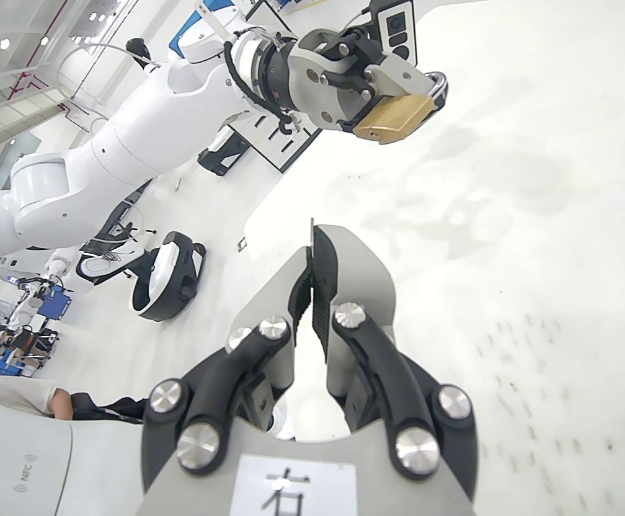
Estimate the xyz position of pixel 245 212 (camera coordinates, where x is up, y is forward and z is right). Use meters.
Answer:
(0.398, 2.525, -0.560)

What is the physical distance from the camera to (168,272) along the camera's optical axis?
2371 millimetres

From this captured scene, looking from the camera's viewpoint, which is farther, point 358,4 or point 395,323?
point 358,4

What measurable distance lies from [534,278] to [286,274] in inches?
8.52

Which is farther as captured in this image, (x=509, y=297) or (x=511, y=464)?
(x=509, y=297)

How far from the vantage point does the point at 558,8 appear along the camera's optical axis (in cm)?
32.5

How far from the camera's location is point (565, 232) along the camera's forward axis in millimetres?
231

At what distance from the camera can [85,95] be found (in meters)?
4.84

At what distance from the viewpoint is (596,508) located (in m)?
0.15

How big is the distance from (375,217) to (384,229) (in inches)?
1.07

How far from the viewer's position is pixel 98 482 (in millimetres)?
327

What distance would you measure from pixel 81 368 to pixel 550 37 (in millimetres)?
4560

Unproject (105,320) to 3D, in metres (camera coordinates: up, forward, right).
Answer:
(-0.822, 3.613, -2.665)

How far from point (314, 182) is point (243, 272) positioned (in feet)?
5.26

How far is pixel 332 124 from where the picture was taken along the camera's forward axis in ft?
0.83

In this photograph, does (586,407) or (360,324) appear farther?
(586,407)

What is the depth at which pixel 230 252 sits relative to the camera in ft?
7.72

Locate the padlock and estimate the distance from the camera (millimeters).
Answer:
(395, 114), 202 millimeters
